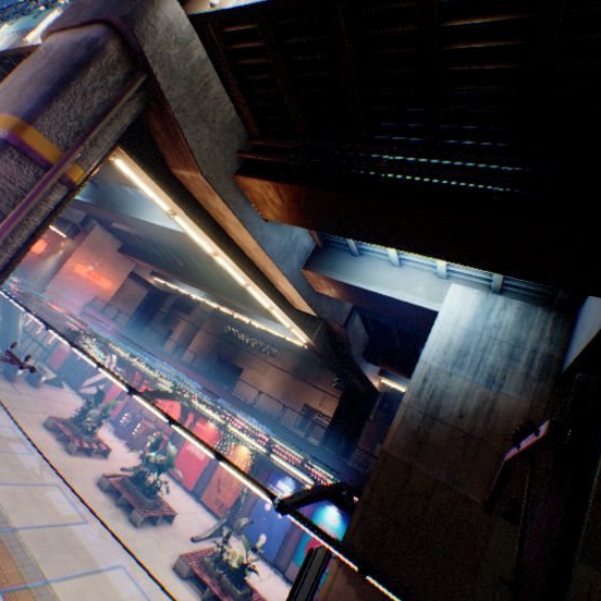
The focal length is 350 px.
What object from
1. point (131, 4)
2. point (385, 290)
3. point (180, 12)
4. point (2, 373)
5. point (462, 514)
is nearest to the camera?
point (131, 4)

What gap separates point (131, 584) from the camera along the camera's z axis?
1392cm

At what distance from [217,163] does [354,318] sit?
531 inches

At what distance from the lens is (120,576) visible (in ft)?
46.0

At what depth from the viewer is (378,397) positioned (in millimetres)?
32628

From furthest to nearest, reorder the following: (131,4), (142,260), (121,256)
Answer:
(121,256) → (142,260) → (131,4)

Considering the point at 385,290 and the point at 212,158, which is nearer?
the point at 212,158

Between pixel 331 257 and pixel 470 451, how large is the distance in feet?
27.9

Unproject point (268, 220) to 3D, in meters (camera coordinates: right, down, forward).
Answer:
(-1.10, -2.82, 12.25)

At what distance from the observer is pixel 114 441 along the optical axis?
1060 inches

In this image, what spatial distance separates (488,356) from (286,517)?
17.4m

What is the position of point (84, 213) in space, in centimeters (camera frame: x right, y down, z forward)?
(-2253, -907, 3706)

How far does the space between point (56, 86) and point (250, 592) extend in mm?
20019

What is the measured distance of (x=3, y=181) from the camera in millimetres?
6854

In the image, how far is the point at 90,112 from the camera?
24.7ft

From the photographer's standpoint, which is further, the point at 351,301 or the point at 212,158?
the point at 351,301

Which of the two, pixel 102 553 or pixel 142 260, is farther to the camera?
pixel 142 260

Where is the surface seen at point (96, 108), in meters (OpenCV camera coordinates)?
(-4.38, -4.14, 7.58)

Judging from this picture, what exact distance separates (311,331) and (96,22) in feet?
51.5

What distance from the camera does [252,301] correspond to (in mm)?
29780

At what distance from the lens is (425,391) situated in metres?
10.8

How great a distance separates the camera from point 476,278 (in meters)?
11.8

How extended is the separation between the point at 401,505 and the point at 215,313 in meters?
53.1
